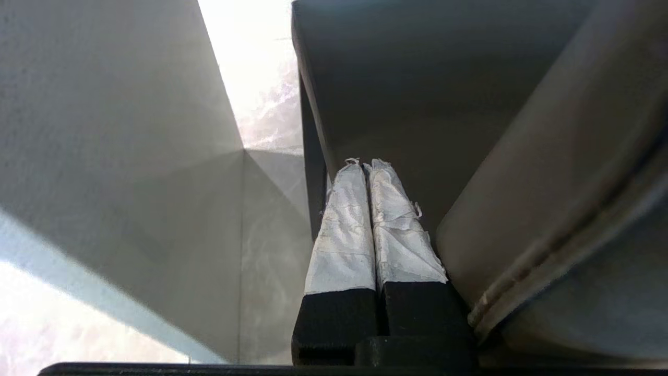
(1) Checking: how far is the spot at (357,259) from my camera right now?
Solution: 8.7 cm.
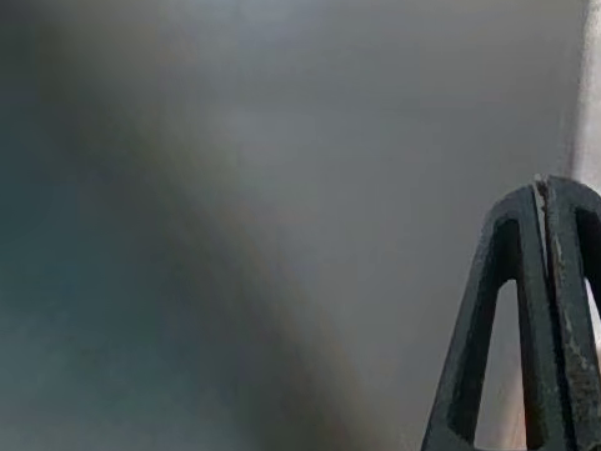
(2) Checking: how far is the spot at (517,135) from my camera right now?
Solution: 29.8 cm.
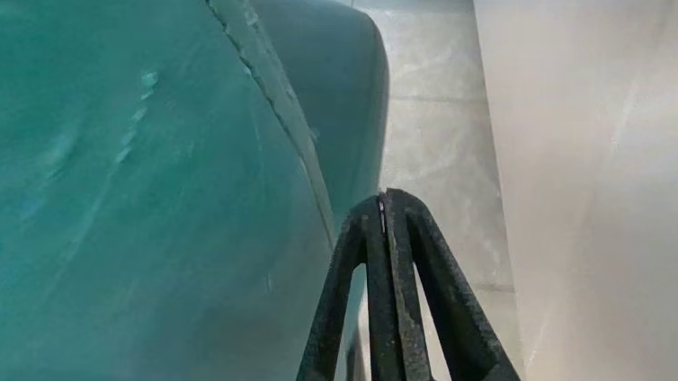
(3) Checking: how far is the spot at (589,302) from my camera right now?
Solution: 54.2 cm.
